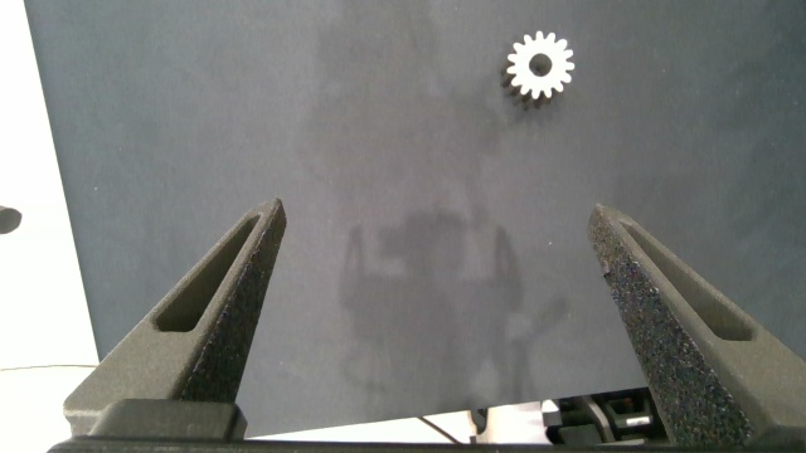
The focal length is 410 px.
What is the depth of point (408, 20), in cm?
28.7
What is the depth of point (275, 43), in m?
0.293
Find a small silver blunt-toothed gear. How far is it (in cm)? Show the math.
Position in the image: (535, 74)
Endpoints: (519, 43), (556, 92)
Size in the image = √((556 − 519)² + (92 − 43)²) = 61 px
Actual size ≈ 3.9 cm
Distance from the camera = focal length × actual size ÷ size in the image = 410 × 3.9 ÷ 61 = 26.2 cm
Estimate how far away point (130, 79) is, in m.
0.298
